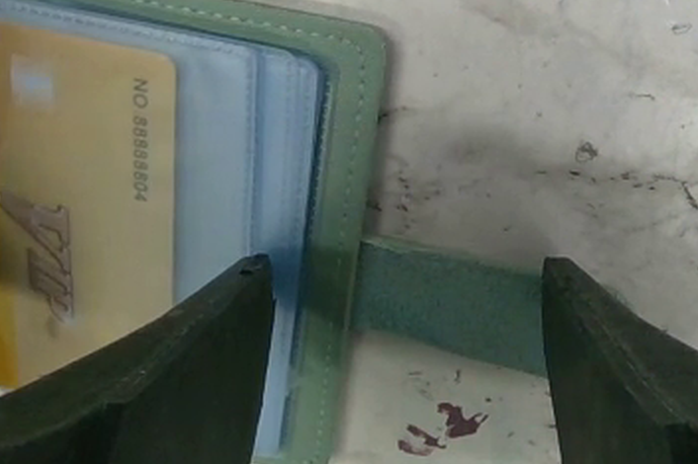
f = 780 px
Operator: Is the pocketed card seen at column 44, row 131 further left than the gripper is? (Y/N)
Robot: Y
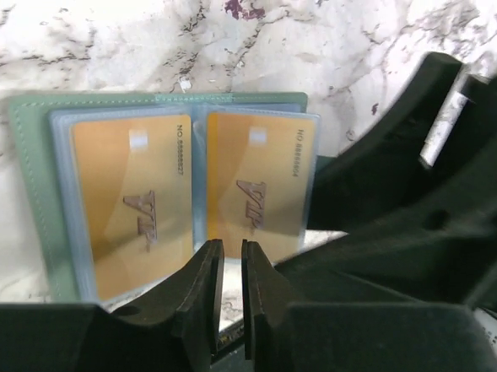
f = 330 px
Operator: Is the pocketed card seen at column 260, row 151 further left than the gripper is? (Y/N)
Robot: N
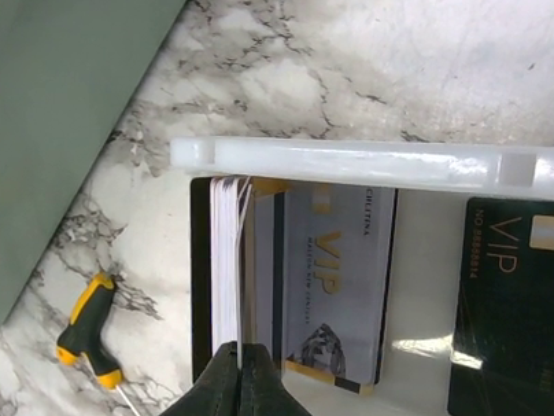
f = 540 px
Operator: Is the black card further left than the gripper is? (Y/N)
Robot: N
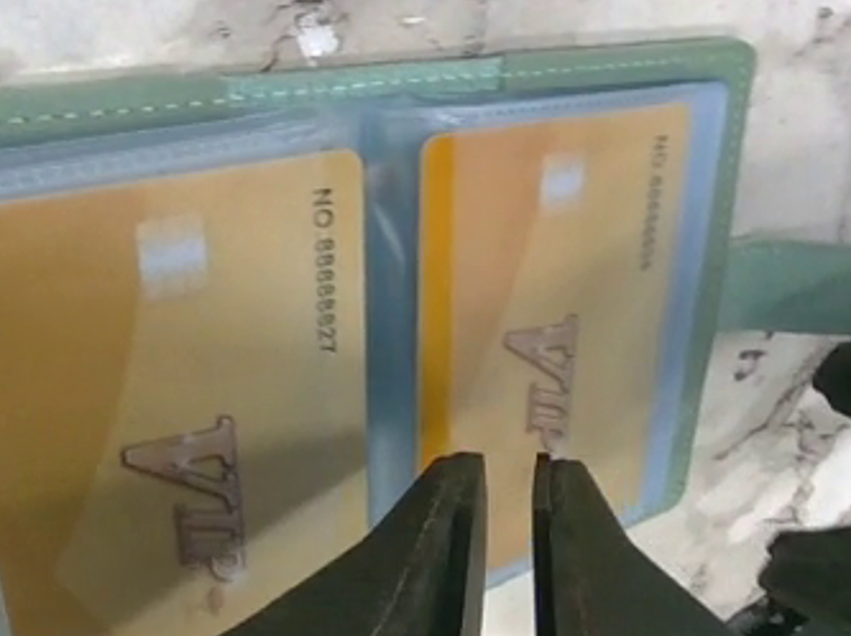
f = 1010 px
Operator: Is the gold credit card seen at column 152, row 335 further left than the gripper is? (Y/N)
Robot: Y
